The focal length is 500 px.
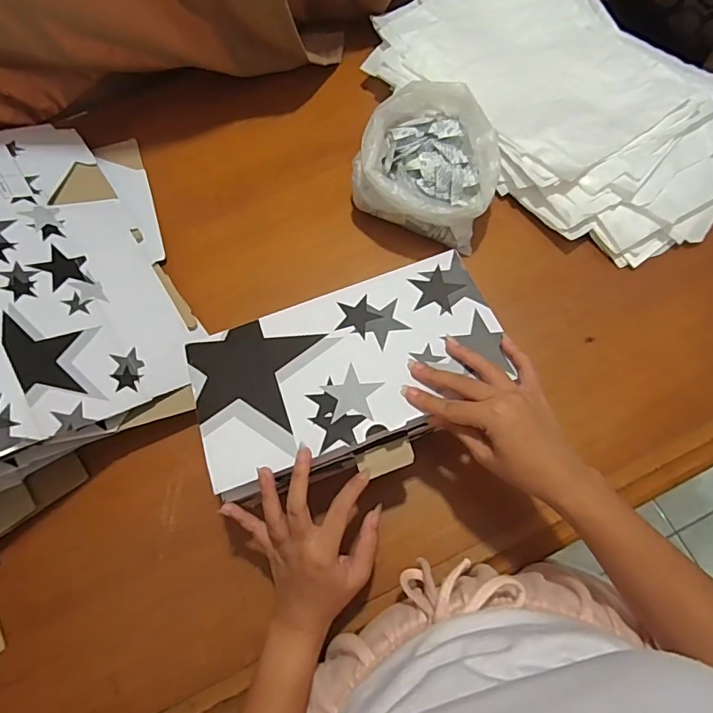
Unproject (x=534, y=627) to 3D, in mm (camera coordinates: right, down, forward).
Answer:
(113, 170, 341)

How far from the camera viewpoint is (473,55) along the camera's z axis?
0.624 meters

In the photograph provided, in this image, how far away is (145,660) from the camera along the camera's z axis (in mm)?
488

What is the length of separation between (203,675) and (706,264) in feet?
2.241

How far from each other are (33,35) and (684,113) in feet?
2.532

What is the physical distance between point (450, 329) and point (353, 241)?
0.233 m

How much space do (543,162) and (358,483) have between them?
420 mm

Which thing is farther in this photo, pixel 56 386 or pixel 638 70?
pixel 638 70

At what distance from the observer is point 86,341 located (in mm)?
498

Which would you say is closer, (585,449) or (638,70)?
(585,449)

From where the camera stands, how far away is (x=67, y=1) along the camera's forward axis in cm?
50.1

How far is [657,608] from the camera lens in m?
0.352

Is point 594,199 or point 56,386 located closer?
point 56,386

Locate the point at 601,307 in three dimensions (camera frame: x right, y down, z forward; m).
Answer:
(0.279, -0.060, 0.570)

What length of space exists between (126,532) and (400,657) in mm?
306

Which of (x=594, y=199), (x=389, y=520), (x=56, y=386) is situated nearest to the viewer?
(x=56, y=386)

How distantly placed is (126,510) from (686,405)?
0.583m

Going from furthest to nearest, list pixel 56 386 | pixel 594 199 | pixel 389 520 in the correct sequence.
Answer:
pixel 594 199 → pixel 389 520 → pixel 56 386

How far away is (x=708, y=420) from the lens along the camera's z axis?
52.3cm

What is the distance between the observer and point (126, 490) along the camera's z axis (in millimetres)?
525

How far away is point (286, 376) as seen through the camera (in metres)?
0.450

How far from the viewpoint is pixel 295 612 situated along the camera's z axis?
16.83 inches

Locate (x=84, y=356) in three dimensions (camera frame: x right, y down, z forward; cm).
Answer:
(-27.2, -0.3, 48.9)
